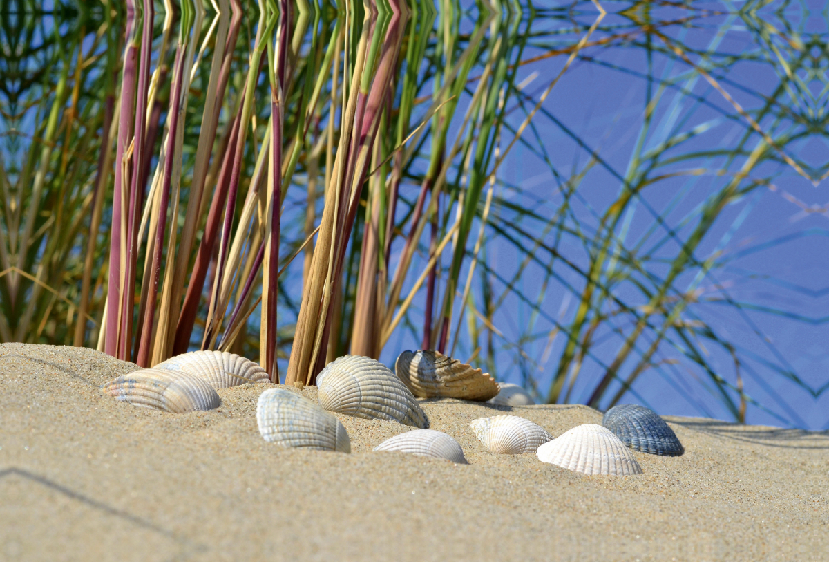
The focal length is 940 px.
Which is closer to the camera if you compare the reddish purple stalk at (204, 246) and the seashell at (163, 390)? seashell
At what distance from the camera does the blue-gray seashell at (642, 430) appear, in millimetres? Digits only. 323
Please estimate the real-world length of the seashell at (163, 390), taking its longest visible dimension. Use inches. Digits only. 1.3
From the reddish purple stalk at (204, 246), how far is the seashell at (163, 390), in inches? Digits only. 2.5
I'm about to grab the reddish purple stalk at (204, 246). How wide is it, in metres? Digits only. 0.004
